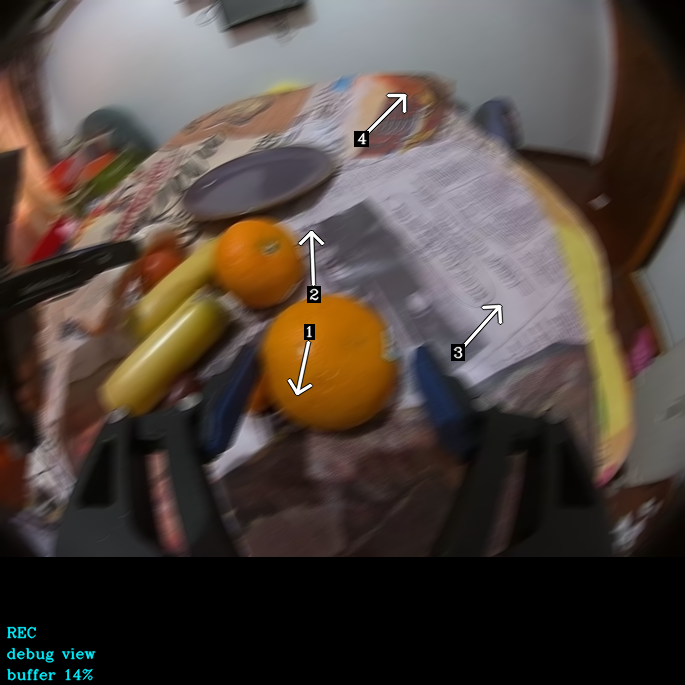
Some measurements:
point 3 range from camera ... 14.6 cm.
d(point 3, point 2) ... 16.0 cm.
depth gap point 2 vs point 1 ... 13.4 cm.
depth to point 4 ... 38.9 cm.
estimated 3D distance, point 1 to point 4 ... 51.1 cm.
